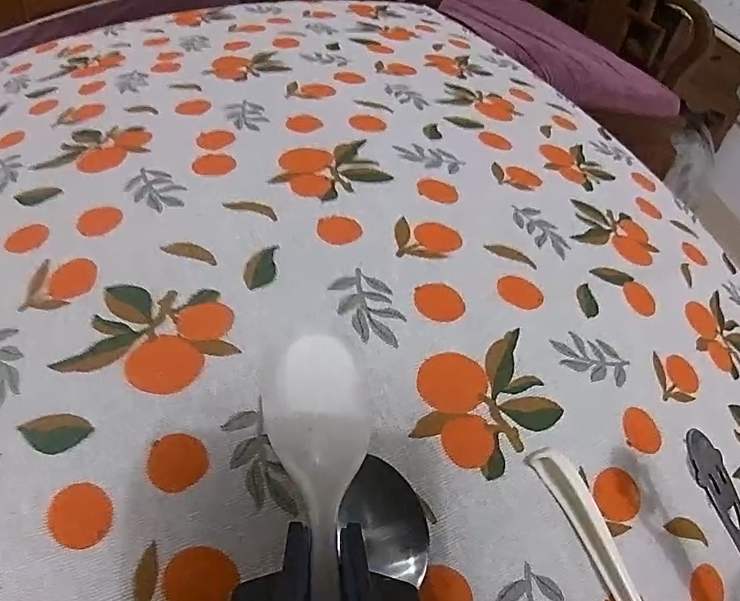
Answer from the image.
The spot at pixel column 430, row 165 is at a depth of 10.4 inches.
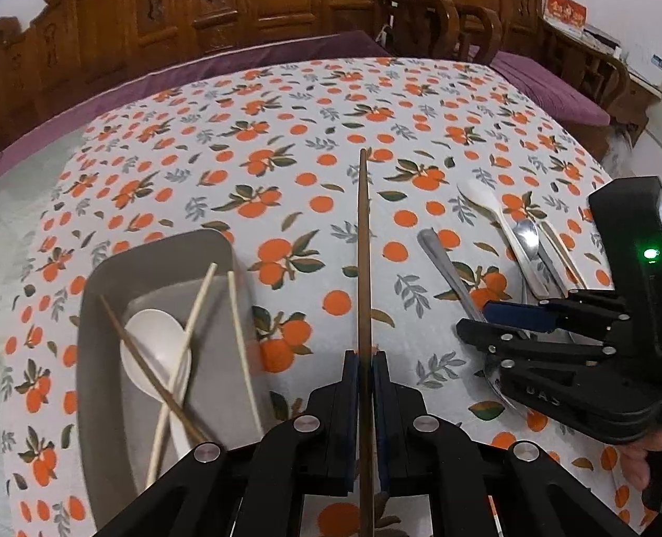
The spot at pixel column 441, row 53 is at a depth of 23.9 inches.
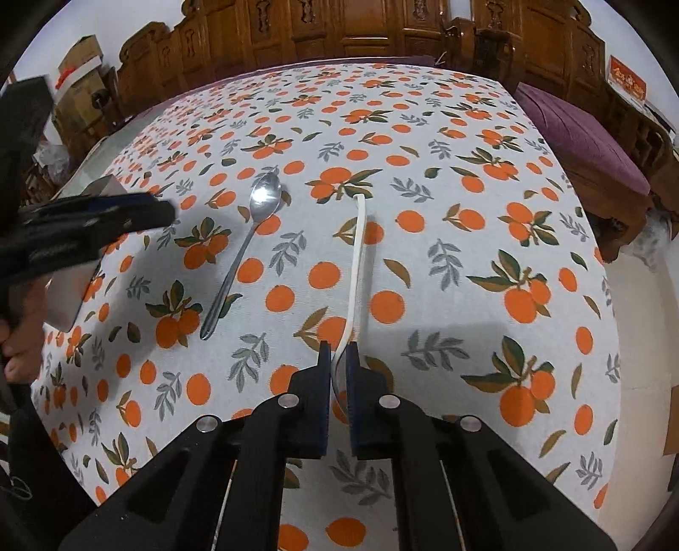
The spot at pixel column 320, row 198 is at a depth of 8.1 inches.
